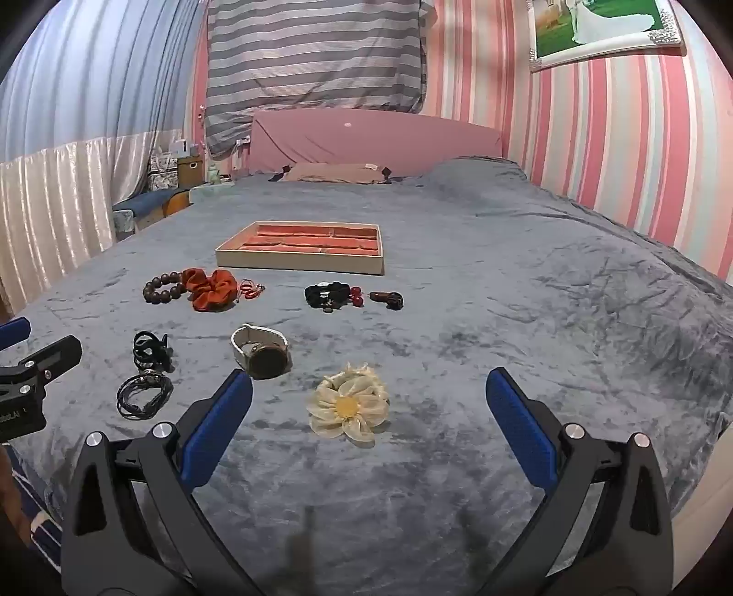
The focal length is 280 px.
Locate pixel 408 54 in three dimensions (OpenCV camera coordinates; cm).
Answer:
(31.3, -177.0, 155.1)

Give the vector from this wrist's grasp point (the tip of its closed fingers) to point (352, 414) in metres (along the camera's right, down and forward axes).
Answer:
(-0.013, 0.071, 0.103)

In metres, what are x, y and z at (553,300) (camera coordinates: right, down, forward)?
(0.348, 0.016, 0.445)

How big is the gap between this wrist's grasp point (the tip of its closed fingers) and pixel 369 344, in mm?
219

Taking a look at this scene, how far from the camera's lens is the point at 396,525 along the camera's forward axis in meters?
0.154

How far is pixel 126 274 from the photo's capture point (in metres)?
0.455

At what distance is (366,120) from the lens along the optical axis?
73.29 inches

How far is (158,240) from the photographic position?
25.72 inches

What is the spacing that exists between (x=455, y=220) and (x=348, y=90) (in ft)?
5.167

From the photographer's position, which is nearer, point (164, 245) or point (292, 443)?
point (292, 443)

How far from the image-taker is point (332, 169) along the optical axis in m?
1.863

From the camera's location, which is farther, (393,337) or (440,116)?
(440,116)

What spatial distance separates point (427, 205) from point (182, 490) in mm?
1282

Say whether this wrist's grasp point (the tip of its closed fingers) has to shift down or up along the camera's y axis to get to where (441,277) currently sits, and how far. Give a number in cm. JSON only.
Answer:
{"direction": "up", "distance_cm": 6.4}

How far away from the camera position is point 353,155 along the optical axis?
194.5 cm

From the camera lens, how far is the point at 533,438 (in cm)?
6.8

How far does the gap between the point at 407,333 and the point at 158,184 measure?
2.332 m

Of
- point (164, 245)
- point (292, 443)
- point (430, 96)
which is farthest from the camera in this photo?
point (430, 96)

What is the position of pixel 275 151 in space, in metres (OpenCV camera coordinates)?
(-0.707, -1.079, 1.923)

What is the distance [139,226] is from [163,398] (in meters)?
1.868

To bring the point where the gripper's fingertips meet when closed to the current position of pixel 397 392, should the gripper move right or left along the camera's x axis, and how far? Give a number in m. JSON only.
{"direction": "right", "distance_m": 0.031}

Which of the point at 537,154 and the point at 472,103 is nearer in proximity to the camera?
the point at 537,154

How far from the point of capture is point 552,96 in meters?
1.165

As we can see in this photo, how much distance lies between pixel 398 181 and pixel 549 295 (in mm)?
1616

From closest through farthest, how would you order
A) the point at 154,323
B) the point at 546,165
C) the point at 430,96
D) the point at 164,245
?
the point at 154,323 → the point at 164,245 → the point at 546,165 → the point at 430,96

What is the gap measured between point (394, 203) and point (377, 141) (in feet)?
3.462

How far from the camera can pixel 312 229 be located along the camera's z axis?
0.721 metres
